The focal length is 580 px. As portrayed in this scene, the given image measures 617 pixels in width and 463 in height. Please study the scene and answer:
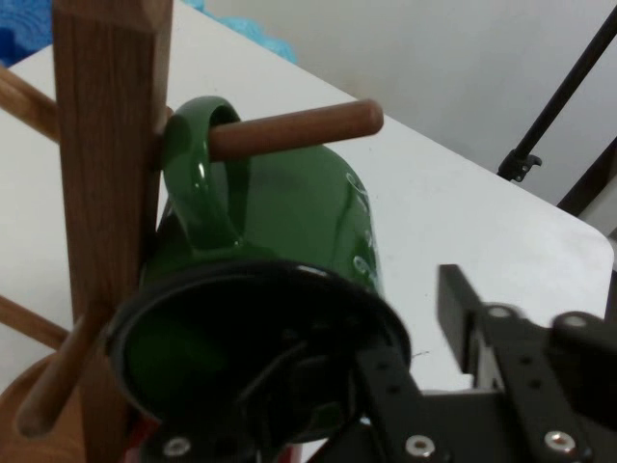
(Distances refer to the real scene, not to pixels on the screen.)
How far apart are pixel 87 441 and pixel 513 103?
0.882m

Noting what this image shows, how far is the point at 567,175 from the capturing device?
3.279 feet

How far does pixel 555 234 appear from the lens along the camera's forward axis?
589 millimetres

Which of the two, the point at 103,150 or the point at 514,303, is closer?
the point at 103,150

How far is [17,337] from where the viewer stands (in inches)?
15.24

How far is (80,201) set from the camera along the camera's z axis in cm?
16.2

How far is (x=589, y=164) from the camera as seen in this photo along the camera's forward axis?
973 mm

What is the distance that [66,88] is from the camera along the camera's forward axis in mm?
135

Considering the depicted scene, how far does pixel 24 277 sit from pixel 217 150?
324 millimetres

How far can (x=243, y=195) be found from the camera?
164 mm

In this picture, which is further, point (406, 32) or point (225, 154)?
point (406, 32)

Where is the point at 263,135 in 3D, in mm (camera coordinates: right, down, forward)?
(-11, -23, 142)

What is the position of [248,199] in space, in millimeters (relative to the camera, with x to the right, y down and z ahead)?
(-17, -9, 163)

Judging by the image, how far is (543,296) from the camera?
53.1 cm

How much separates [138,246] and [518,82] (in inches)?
35.65

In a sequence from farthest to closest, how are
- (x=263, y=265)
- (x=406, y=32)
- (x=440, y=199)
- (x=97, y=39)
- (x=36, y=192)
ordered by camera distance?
(x=406, y=32) > (x=440, y=199) > (x=36, y=192) > (x=263, y=265) > (x=97, y=39)

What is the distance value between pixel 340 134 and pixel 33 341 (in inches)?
12.85

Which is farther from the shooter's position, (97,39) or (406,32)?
(406,32)

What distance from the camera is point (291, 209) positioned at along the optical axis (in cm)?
16.5

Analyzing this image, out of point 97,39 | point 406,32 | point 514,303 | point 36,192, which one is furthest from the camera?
point 406,32

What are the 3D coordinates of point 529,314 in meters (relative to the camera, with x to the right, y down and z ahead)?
(0.193, 0.074, 0.514)

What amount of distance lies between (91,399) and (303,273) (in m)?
0.157

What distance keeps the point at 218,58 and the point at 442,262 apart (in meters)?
0.315
